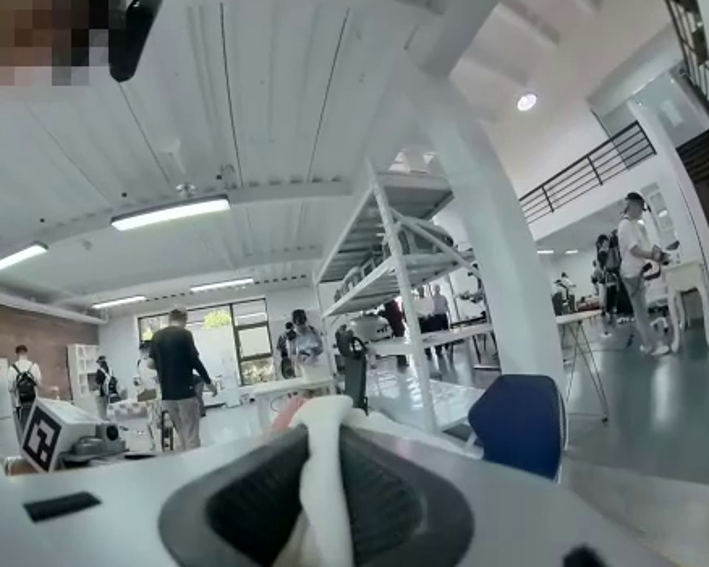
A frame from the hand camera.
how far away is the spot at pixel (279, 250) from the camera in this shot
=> 173.4 in
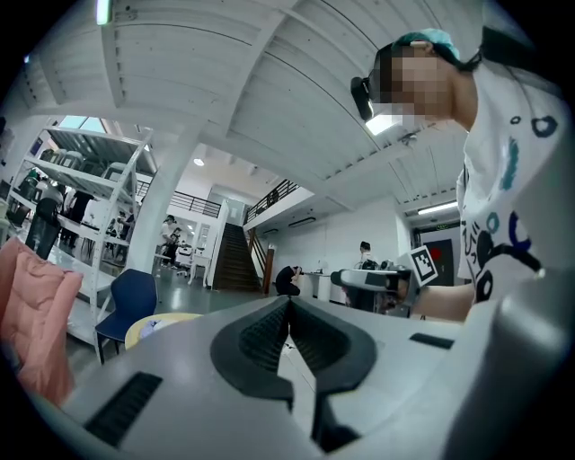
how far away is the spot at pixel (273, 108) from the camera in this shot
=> 54.4 in
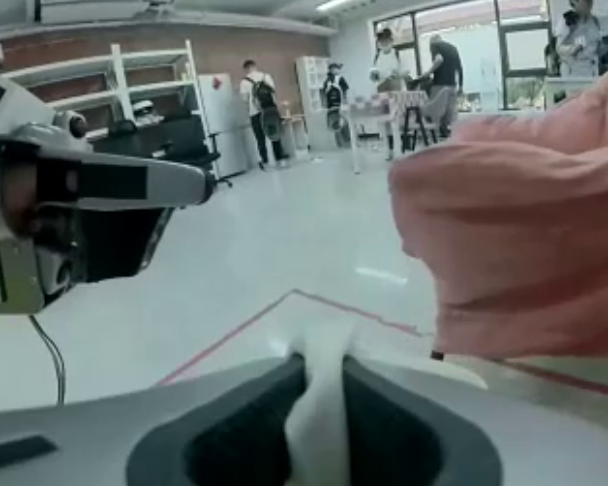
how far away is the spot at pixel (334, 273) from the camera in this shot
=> 56.6 in
